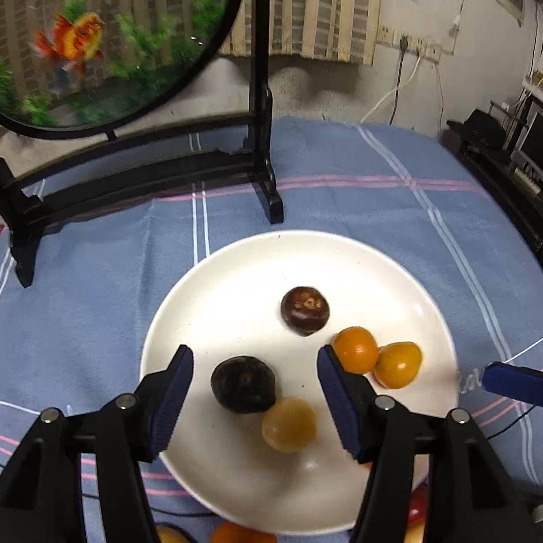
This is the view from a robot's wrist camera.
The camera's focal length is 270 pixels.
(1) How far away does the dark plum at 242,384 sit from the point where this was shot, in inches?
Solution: 7.0 in
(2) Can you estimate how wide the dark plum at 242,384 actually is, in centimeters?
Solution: 4.6 cm
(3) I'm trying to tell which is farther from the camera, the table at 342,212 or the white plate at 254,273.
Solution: the table
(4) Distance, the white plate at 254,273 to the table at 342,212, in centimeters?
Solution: 14.7 cm
